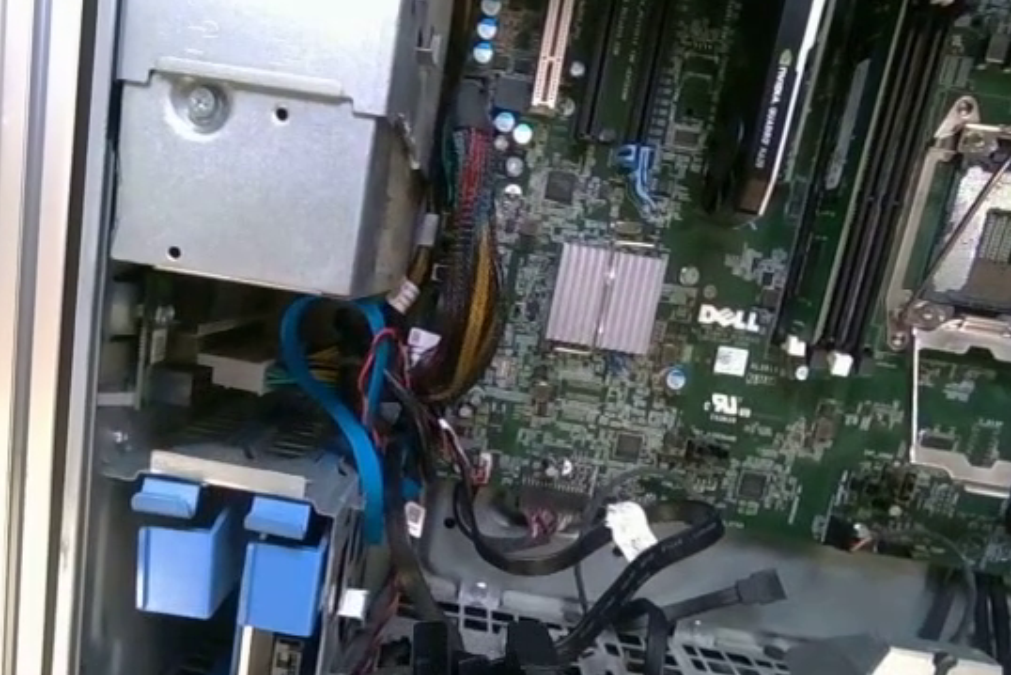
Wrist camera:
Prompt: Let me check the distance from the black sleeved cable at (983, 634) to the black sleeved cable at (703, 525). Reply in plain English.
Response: Straight line: 24 cm.

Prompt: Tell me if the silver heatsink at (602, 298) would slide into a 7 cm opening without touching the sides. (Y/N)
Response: Y

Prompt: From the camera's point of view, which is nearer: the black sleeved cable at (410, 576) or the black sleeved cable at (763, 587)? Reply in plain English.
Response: The black sleeved cable at (410, 576), I think.

